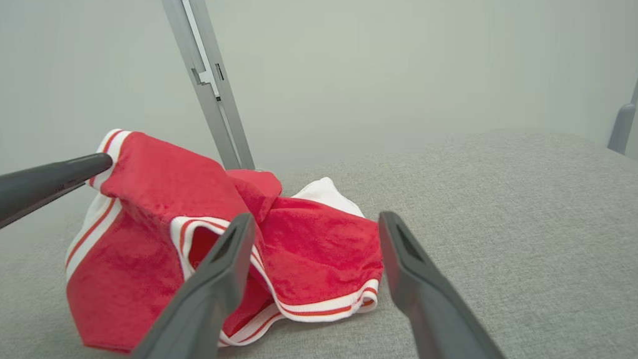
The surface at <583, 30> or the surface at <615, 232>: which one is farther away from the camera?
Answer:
the surface at <583, 30>
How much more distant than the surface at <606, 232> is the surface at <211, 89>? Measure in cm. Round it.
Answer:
45 cm
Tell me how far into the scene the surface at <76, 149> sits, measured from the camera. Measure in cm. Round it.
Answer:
74 cm
